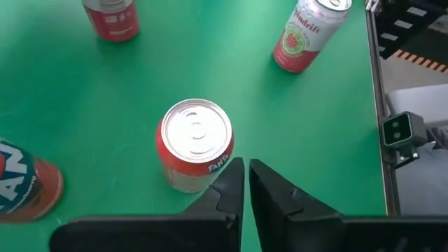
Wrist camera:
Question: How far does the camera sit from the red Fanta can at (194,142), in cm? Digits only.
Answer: 17.1

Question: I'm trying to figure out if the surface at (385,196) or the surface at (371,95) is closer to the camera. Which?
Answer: surface at (385,196)

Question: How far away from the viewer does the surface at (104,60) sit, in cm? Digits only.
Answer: 32.2

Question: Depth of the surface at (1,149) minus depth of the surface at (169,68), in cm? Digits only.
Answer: -17.3

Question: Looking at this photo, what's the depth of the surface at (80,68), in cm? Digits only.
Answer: 31.1

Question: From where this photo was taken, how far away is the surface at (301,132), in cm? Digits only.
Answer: 33.7

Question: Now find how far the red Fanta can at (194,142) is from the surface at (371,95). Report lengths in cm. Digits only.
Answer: 36.3

